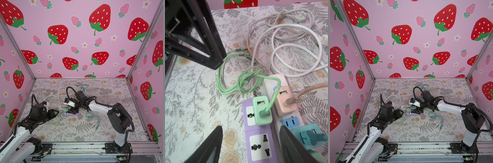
Operator: What's the fingertip-to-target distance if the target is the pink charger at pixel [285, 101]?
Robot: About 7.2 centimetres
Operator: What lateral offset separates the blue charger at pixel [305, 135] from the gripper's fingertips?
Robot: Right 7.3 centimetres
Operator: Tell me the gap between the fingertips and the green charger plug at pixel [261, 110].
Robot: About 5.0 centimetres
Operator: Find the depth of the blue charger at pixel [305, 135].
Robot: About 12.0 centimetres
Operator: How far vertically does the blue charger at pixel [305, 135] sit from the gripper's forward line, in the gripper's own frame?
Robot: Down 2.9 centimetres
